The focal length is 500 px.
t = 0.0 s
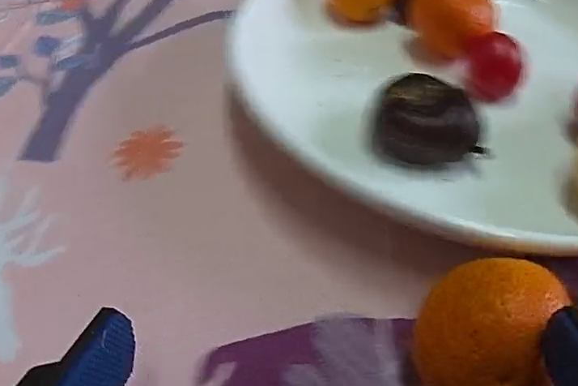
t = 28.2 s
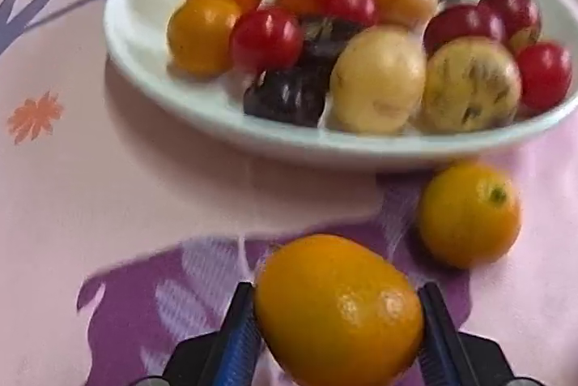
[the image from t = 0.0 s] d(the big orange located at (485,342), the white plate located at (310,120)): 12.6 cm
